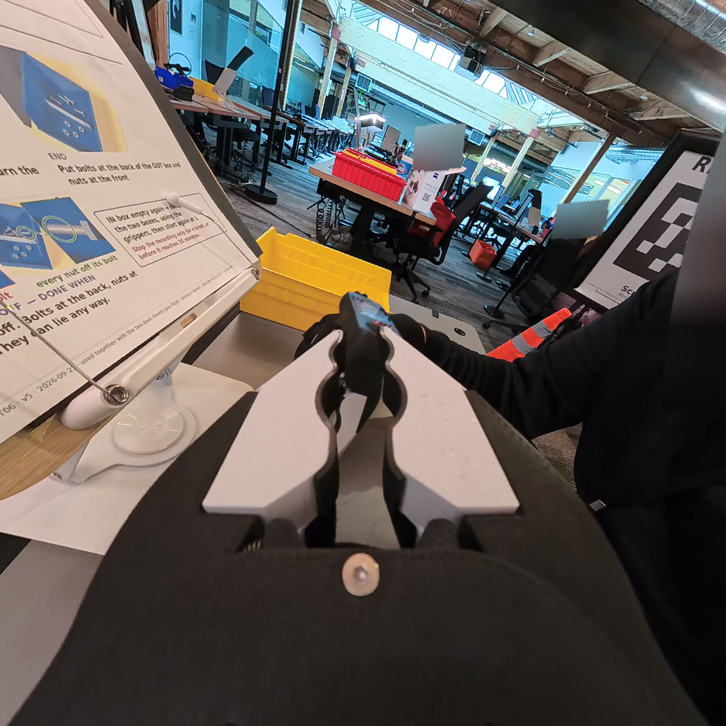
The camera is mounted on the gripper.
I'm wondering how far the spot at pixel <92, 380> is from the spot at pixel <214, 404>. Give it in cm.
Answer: Roughly 24.4 centimetres.
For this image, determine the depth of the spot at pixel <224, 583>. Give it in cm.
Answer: Roughly 4.8 centimetres.
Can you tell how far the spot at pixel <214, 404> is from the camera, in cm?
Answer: Around 38.7 centimetres.
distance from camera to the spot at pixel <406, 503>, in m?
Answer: It's about 0.071 metres away.
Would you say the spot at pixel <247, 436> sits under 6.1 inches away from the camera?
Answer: Yes.
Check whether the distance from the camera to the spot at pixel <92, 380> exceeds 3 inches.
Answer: Yes.
